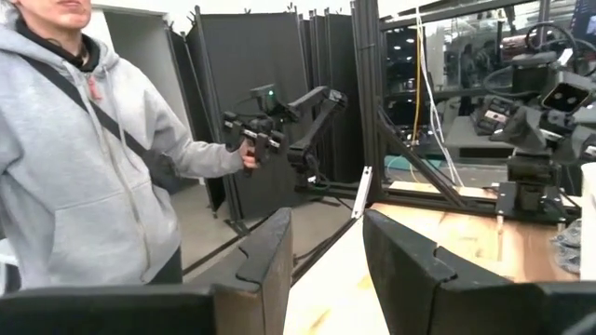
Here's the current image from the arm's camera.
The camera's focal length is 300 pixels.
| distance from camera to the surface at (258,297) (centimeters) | 5.7 |
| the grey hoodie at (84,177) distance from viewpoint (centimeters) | 60.1 |
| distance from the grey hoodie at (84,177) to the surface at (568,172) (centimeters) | 137.3 |
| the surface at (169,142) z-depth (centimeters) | 84.8 |
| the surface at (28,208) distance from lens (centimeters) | 56.8 |
